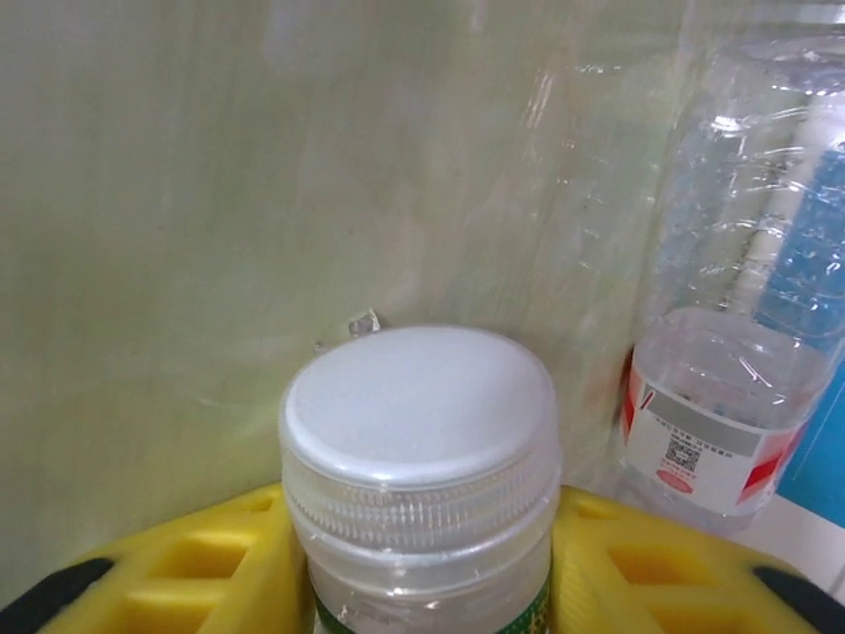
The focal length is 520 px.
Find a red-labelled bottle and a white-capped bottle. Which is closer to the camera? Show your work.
Red-labelled bottle: pixel (700, 423), depth ≈ 18.1 cm
White-capped bottle: pixel (420, 437), depth ≈ 6.3 cm
Depths: 6.3 < 18.1
Answer: white-capped bottle
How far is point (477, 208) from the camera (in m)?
0.102
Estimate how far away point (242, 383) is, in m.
0.076
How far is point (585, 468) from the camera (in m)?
0.223
